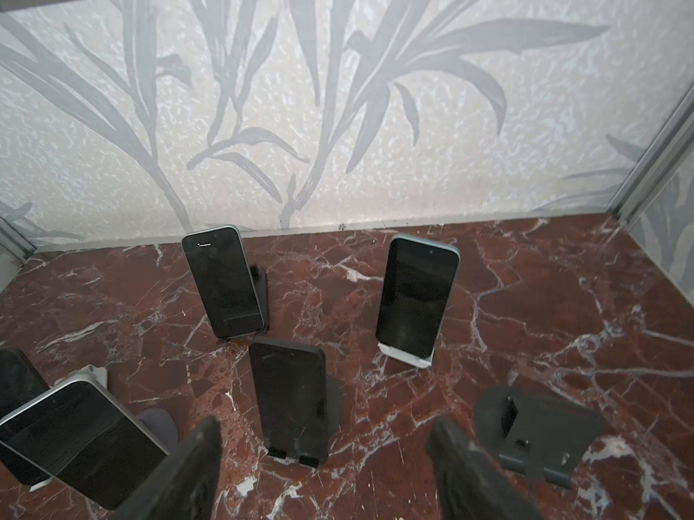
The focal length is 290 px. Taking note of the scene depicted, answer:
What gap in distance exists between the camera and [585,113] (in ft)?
1.516

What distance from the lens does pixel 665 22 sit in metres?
0.390

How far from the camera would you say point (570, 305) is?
16.88 inches

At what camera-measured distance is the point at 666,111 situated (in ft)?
1.523

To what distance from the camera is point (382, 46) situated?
38.9 centimetres

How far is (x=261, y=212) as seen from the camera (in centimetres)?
56.5

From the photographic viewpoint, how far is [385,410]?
1.152 ft

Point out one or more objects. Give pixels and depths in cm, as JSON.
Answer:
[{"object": "phone", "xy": [289, 401], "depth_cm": 27.4}]

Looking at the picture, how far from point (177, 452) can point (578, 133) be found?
2.013 feet

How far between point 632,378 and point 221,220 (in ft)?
2.132

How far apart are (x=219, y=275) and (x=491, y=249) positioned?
42.1 centimetres

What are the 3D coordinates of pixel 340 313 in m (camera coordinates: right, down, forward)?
(-0.012, 0.076, 0.438)

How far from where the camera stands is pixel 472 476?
7.0 centimetres

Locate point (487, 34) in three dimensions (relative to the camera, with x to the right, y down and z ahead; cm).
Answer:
(17.4, -26.5, 38.8)

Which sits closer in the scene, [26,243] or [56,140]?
[56,140]

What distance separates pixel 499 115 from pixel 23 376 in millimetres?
666

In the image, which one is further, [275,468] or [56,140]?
[56,140]

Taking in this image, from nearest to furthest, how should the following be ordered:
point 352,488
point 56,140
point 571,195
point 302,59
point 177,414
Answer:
point 352,488 < point 177,414 < point 302,59 < point 56,140 < point 571,195
